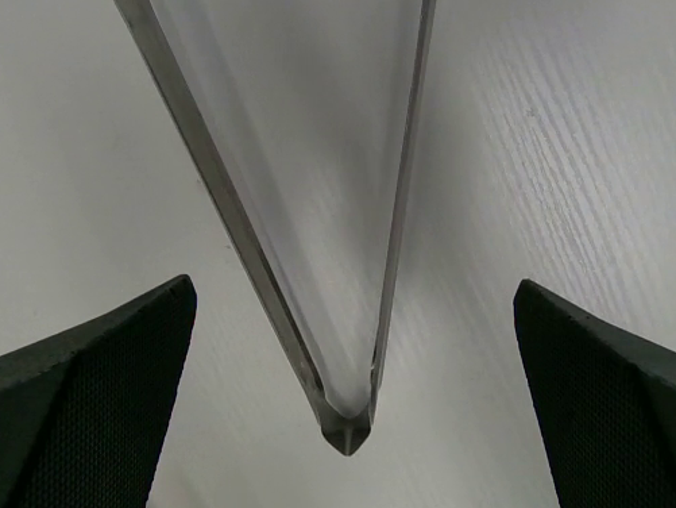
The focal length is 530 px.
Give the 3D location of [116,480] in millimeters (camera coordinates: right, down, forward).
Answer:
(-43, 44, 107)

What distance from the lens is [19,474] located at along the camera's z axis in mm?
78

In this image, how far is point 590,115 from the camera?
195 mm

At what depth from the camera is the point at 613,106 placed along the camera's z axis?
193 millimetres

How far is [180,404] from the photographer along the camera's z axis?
26.1 centimetres

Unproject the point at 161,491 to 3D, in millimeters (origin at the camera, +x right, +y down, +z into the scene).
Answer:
(-90, 121, 279)

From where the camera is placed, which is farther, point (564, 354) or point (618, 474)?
point (564, 354)

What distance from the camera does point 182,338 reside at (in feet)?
0.467

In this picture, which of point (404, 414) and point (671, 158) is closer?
point (671, 158)

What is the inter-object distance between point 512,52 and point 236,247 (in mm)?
138

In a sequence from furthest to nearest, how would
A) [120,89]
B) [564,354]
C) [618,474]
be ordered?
[120,89]
[564,354]
[618,474]

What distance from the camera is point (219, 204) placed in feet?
0.745

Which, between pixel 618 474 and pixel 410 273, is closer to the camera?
pixel 618 474

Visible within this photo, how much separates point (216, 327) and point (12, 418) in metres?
0.171

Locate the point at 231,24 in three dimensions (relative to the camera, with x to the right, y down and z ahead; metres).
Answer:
(-0.042, -0.089, 0.203)

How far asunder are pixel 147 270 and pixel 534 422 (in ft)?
0.616

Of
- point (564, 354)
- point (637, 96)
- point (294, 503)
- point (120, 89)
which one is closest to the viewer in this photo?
point (564, 354)

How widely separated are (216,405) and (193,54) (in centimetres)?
16.0

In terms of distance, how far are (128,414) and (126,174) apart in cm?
14.3

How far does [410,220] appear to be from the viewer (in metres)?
0.218

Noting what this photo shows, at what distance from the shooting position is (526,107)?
19.7 centimetres

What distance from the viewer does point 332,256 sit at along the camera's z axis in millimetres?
227

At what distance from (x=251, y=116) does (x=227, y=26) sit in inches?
1.41
